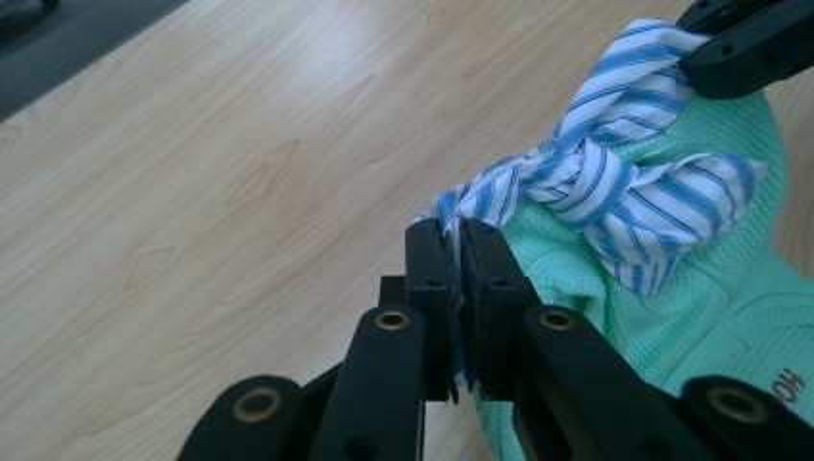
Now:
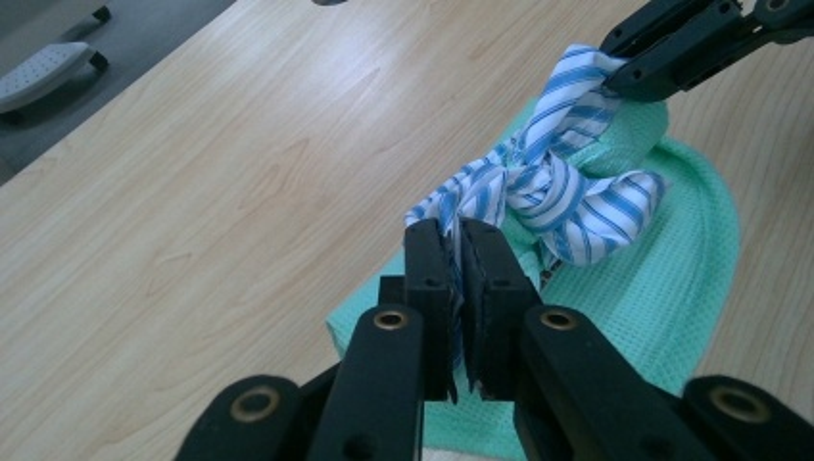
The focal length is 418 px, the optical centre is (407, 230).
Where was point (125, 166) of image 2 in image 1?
[102, 145]
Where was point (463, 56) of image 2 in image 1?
[456, 74]
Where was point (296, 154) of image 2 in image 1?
[286, 155]
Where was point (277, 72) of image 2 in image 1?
[268, 63]
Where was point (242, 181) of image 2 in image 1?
[229, 177]
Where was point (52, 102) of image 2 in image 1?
out of view
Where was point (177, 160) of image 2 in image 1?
[159, 146]
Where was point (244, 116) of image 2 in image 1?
[233, 107]
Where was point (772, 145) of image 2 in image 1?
hidden
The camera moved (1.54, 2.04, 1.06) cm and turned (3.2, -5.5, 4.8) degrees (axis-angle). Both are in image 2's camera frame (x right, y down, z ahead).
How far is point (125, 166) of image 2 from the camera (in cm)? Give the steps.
Match in image 1: (102, 145)
Lens distortion: small
Corrected for the turn = (102, 145) rotated by (-3.2, 5.5, -4.8) degrees = (157, 196)
Disparity in x = 157 - 125 = 32 px
Pixels from centre = 157 - 407 = -250 px
Depth = (focal length × move right - pixels from centre × move ahead) / disparity = (418 × 1.54 - (-250) × 1.06) / 32 = (643.72 - (-265)) / 32 = 908.72 / 32 = 28.4 cm
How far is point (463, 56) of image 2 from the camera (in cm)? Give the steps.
Match in image 1: (456, 74)
Lens distortion: small
Corrected for the turn = (456, 74) rotated by (-3.2, 5.5, -4.8) degrees = (484, 93)
Disparity in y = 93 - 56 = 37 px
Pixels from centre = 93 - 230 = -137 px
Depth = (focal length × move down - pixels from centre × move ahead) / disparity = (418 × 2.04 - (-137) × 1.06) / 37 = (852.72 - (-145.22)) / 37 = 997.94 / 37 = 27.0 cm
